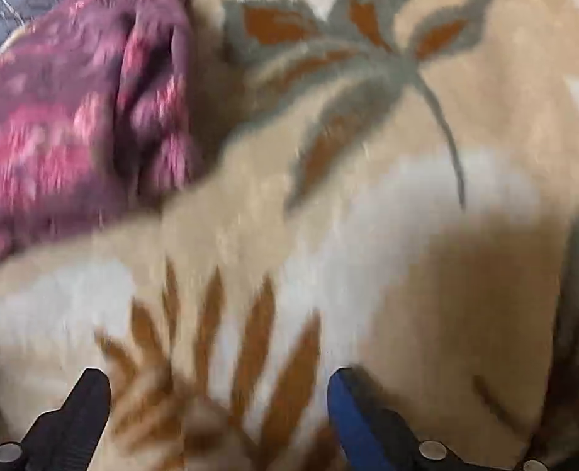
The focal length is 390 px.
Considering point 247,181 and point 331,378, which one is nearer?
point 331,378

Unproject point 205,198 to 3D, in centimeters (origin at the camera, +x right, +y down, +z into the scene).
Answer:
(-3.2, -1.4, 14.4)

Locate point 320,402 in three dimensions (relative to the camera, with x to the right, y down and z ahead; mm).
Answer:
(11, 50, 109)

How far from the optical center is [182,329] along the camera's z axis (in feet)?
0.41

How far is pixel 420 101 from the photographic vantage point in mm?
135

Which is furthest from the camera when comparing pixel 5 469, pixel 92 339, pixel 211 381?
pixel 92 339

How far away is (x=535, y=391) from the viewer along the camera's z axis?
9.1cm

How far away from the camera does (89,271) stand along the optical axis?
0.492 feet

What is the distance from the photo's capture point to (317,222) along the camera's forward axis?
12.9cm

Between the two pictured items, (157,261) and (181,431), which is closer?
(181,431)

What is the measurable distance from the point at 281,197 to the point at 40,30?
0.25m

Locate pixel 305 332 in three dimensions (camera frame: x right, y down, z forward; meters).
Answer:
(0.005, 0.030, 0.118)

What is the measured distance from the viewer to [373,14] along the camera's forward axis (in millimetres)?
162

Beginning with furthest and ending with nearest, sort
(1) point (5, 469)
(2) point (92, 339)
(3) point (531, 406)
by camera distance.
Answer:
(2) point (92, 339) > (3) point (531, 406) > (1) point (5, 469)

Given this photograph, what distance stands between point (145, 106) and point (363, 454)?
12.5cm

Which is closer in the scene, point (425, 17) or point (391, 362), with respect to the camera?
point (391, 362)

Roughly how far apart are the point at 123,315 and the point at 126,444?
51 mm

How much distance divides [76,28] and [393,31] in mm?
163

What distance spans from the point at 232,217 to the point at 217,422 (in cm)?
7.1

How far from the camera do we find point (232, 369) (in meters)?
0.12

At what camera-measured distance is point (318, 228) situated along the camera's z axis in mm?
128

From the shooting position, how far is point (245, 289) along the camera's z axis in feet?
0.41

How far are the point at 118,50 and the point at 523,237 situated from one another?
15.8cm
